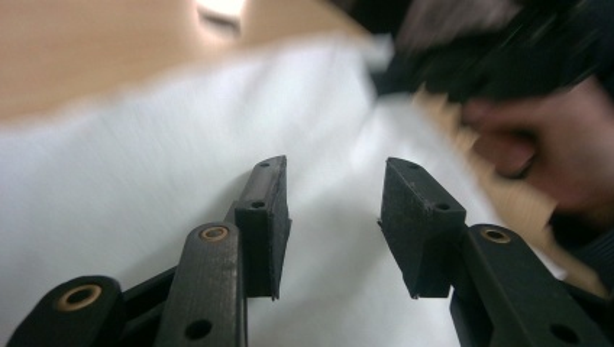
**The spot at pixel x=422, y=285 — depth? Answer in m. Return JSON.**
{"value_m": 0.083}

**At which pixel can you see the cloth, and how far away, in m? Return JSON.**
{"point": [145, 180], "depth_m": 0.189}

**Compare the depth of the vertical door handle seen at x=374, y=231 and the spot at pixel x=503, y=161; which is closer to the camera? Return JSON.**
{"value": null}

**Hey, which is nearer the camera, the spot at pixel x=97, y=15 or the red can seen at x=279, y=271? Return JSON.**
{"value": null}

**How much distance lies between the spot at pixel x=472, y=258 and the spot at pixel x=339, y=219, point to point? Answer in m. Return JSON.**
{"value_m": 0.164}

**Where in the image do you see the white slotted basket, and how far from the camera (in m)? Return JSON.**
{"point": null, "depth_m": null}

